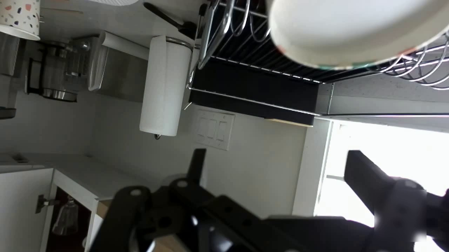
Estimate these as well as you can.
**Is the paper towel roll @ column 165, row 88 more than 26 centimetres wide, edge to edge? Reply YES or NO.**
NO

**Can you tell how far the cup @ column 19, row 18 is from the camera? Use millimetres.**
525 millimetres.

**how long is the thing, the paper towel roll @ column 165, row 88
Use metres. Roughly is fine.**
I'd guess 0.29 metres.

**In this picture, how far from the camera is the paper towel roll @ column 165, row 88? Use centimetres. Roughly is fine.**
Roughly 76 centimetres.

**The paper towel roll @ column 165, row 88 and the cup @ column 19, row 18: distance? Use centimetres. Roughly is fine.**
About 35 centimetres.

